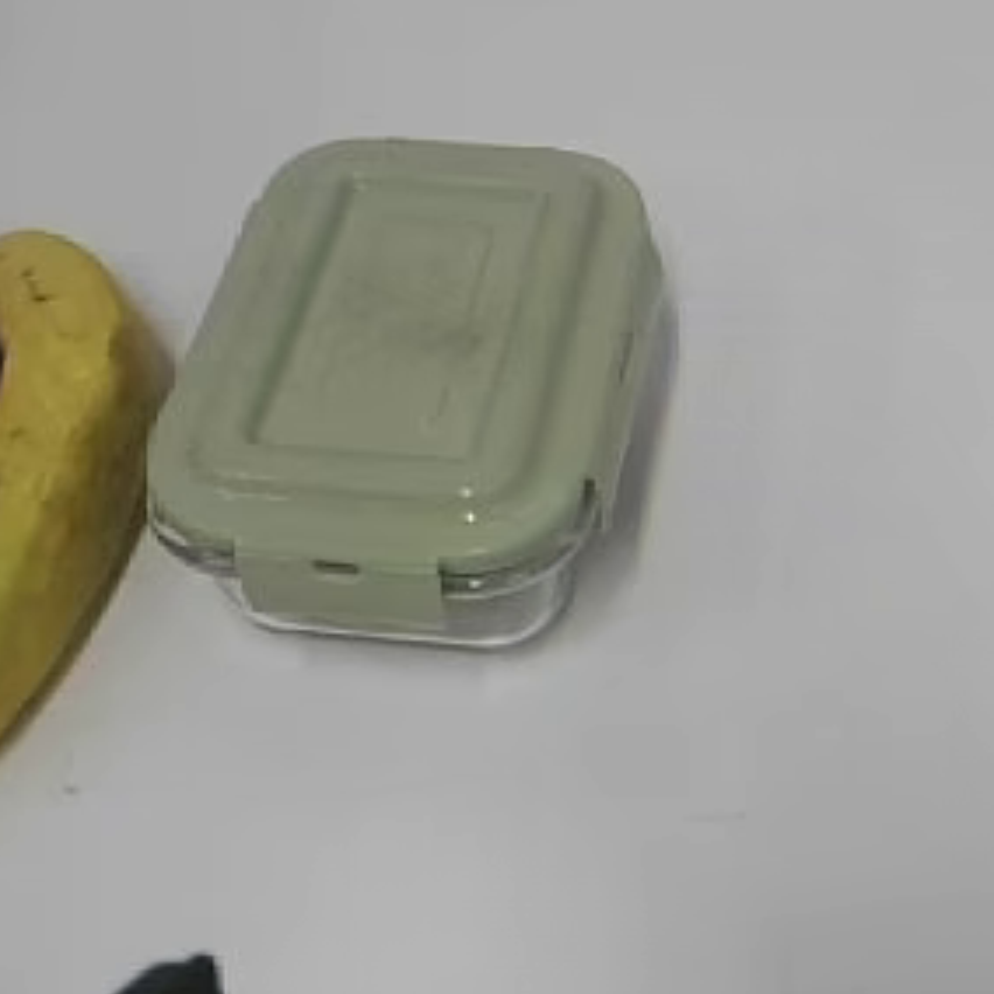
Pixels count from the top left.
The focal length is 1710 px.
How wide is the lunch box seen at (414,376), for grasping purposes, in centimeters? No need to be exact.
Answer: 11 cm
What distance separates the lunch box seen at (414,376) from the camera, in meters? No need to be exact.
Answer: 0.40 m
